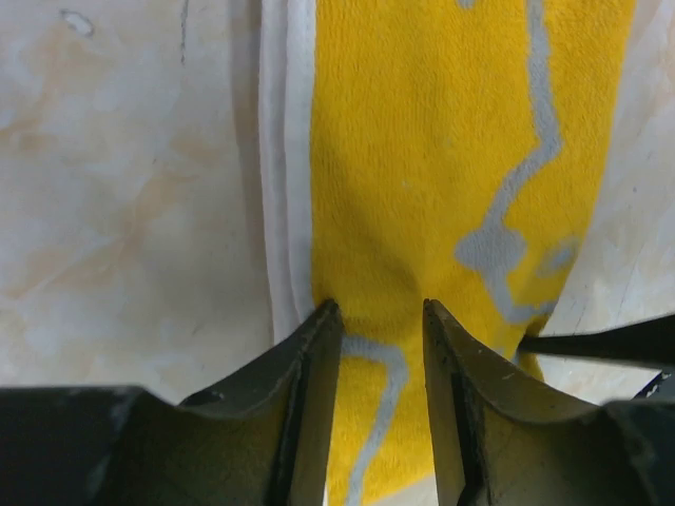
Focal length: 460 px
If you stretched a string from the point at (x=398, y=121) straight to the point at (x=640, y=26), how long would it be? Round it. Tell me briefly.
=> That's roughly 13 cm.
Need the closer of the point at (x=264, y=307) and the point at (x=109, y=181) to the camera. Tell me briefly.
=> The point at (x=109, y=181) is the nearer one.
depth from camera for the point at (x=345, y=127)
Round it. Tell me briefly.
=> About 13 cm from the camera.
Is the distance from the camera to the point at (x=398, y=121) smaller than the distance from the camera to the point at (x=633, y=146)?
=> Yes
